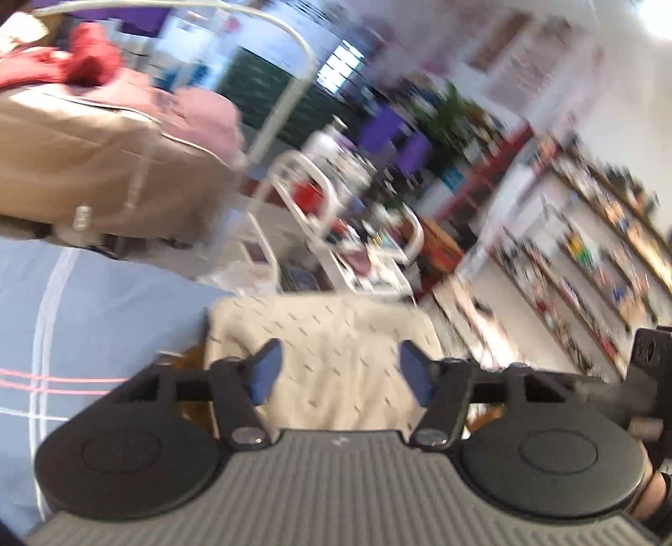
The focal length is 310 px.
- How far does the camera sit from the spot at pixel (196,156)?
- about 944 millimeters
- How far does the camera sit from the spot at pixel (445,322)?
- about 2628 millimeters
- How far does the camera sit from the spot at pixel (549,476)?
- about 41 millimeters
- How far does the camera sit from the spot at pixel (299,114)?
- about 3345 millimeters
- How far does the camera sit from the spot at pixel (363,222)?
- about 1065 millimeters
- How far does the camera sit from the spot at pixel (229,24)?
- about 2291 millimeters
